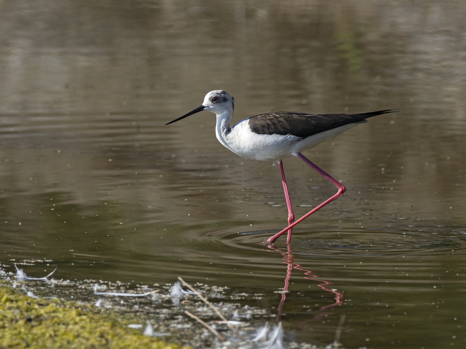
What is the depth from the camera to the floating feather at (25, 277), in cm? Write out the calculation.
Edge pixels: (14, 266), (55, 270)
True size across the line of sight ~ 31.6 cm
Apparent size = sqrt((55 - 14)**2 + (270 - 266)**2) = 41 px
Focal length ~ 1600 px
Depth = focal length * true size / apparent size = 1600 * 31.6 / 41 = 1233.2 cm
